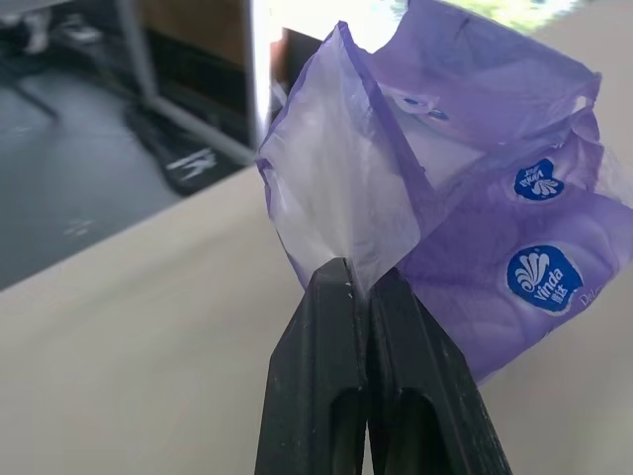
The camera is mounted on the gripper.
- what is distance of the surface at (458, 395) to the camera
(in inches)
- About 2.4 in
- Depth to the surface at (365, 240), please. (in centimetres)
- About 8.7 cm
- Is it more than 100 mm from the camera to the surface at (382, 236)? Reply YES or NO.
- NO
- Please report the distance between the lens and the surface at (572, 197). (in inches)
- About 4.8 in
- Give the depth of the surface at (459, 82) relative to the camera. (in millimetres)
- About 137 mm
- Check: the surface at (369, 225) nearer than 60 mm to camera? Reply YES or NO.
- NO
